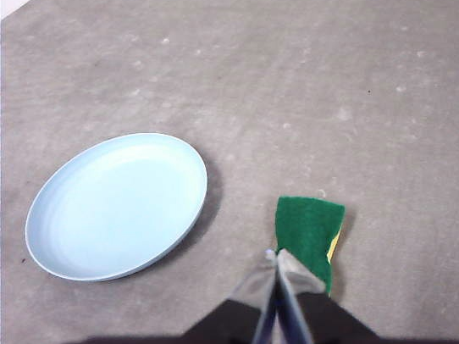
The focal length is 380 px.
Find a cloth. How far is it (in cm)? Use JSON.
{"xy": [309, 230], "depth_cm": 35.4}
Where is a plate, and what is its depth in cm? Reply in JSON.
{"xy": [118, 202], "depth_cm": 44.4}
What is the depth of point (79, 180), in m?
0.465
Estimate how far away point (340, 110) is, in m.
0.504
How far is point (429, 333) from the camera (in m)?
0.317
